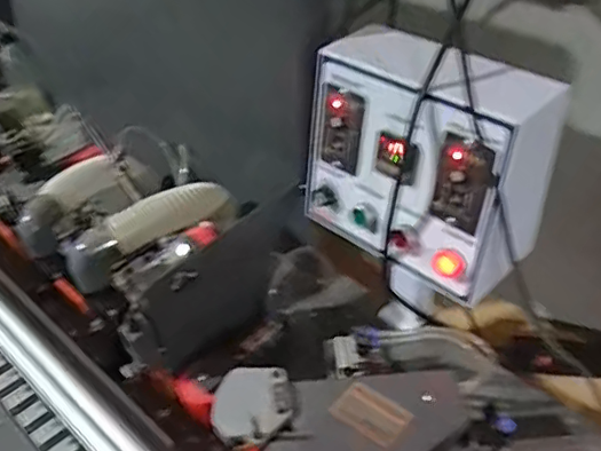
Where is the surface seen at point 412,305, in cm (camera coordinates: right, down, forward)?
(15.2, 10.8, 86.7)

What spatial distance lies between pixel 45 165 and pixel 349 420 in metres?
0.81

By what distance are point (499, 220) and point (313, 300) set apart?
14.08 inches

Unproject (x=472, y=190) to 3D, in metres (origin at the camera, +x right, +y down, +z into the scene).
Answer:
(0.168, -0.034, 0.627)

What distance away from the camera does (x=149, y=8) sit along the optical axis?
1.12 m

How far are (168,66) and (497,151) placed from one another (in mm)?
794

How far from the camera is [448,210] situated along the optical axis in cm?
65.9

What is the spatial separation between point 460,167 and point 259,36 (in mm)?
781

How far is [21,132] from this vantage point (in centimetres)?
118.4

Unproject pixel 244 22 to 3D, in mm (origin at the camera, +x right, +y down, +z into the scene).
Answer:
(-110, -397, 1247)

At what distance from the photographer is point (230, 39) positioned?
49.40 inches

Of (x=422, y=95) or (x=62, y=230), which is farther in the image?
(x=62, y=230)

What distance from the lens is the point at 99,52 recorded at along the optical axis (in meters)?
1.21

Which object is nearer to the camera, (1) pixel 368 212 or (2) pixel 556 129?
(2) pixel 556 129

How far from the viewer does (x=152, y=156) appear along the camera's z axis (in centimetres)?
107.5

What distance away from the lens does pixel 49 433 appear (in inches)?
30.74

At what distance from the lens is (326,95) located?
28.30 inches

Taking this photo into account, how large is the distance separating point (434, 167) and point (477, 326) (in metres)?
0.41

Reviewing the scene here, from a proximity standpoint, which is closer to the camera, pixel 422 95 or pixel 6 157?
pixel 422 95

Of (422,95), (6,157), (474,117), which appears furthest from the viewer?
(6,157)

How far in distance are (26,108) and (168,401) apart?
2.408ft

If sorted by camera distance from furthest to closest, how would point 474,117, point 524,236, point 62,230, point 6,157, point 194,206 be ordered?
1. point 6,157
2. point 62,230
3. point 194,206
4. point 524,236
5. point 474,117

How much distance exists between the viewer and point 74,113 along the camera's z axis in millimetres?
1140
